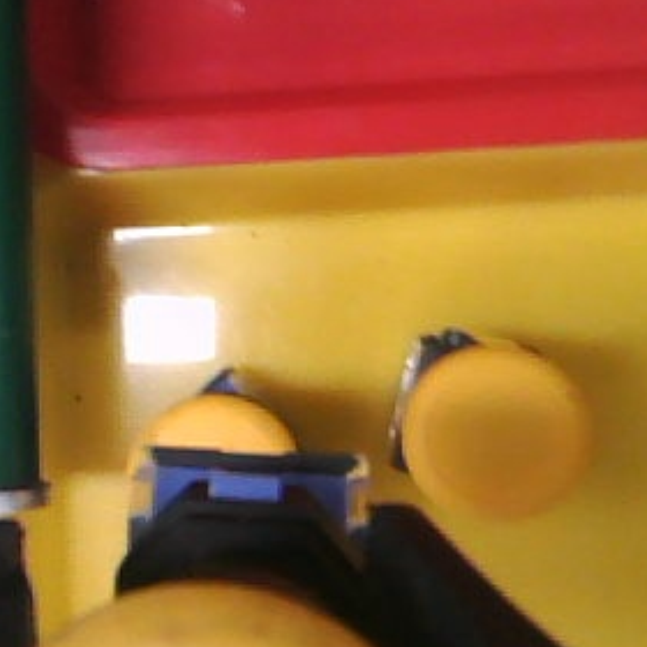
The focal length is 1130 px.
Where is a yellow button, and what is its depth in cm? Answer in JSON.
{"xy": [497, 424], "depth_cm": 23.6}
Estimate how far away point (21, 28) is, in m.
0.266
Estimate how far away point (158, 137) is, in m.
0.290
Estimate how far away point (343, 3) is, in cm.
31.6
